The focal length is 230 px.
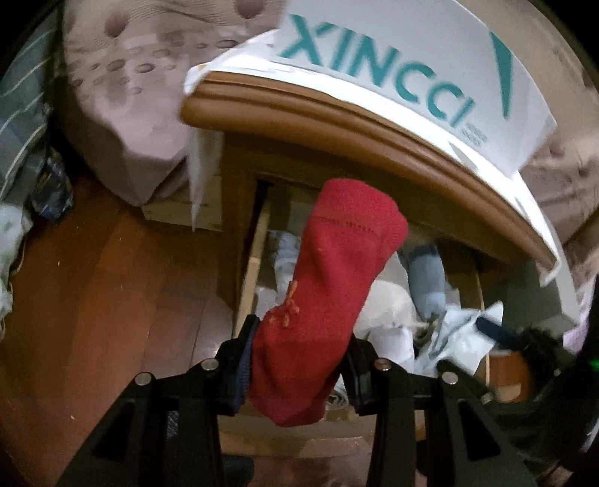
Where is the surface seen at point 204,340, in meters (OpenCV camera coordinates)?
(-0.205, 0.186, 0.468)

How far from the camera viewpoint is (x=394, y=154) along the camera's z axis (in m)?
0.118

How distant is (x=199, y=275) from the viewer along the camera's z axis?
0.533m

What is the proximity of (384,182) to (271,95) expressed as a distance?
112mm

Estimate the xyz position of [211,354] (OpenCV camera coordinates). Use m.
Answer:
(-0.188, 0.215, 0.458)

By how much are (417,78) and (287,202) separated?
10.21 inches

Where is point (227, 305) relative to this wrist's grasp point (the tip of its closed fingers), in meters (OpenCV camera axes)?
(-0.161, 0.077, 0.389)

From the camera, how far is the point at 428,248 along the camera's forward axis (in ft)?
0.965

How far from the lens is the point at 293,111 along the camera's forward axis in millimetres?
106

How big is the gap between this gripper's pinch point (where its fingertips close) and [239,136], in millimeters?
128

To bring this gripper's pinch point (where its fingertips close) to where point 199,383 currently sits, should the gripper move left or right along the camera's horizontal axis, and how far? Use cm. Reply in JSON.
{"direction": "left", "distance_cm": 3.1}

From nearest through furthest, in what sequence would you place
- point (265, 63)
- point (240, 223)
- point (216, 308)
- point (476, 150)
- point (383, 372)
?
point (383, 372), point (265, 63), point (476, 150), point (240, 223), point (216, 308)

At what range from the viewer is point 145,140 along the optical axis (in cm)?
35.8

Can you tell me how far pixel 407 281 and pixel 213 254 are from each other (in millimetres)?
462

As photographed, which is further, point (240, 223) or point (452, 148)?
point (240, 223)

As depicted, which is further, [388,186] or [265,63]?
[388,186]

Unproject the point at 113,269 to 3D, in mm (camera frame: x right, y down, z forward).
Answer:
(-482, 31, 470)

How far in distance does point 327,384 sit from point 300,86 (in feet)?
0.504

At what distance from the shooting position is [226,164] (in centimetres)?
17.1

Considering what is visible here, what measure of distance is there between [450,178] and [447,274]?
0.322 metres

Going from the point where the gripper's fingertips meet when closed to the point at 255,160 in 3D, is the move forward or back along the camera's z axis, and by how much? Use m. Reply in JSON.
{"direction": "forward", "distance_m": 0.035}

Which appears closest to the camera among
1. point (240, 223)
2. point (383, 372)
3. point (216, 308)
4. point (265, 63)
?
point (383, 372)

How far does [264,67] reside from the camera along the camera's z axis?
0.111m

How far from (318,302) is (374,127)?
0.102 m

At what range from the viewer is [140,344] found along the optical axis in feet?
1.364

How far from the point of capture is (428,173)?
0.123m

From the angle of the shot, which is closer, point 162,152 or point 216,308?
point 162,152
